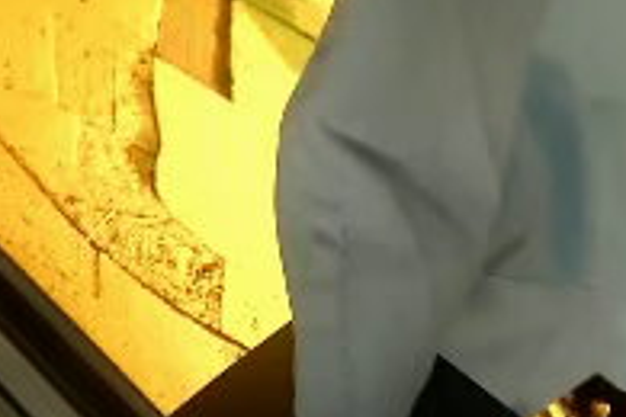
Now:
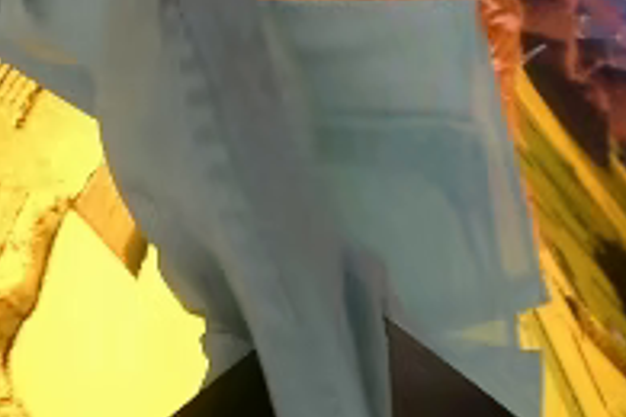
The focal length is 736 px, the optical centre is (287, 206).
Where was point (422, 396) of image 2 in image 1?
on the gripper
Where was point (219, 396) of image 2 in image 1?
on the gripper
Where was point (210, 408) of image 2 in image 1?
on the gripper
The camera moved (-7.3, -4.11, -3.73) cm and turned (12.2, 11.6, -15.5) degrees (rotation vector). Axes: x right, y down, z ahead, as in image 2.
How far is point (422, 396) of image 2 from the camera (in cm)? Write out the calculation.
In image 1: it moves with the camera, so can't triangulate
Depth by eye: about 11.9 cm
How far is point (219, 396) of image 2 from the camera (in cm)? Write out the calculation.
In image 1: it moves with the camera, so can't triangulate
Depth by eye: about 12.0 cm
